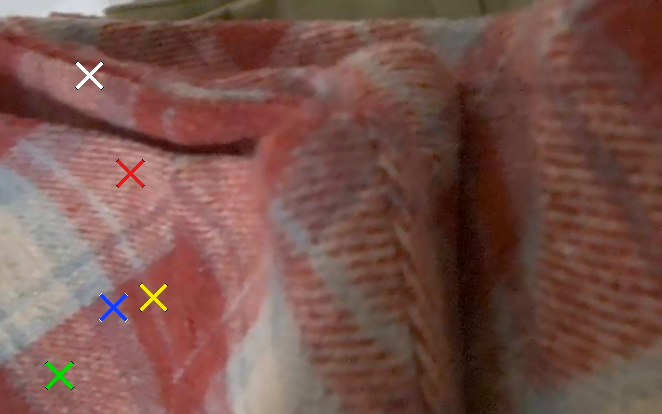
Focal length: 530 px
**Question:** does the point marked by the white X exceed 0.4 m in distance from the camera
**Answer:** no

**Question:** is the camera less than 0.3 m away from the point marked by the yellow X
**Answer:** yes

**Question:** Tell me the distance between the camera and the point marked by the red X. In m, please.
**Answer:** 0.145

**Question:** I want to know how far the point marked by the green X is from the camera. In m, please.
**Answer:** 0.161

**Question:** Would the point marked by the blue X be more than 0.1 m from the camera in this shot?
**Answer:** yes

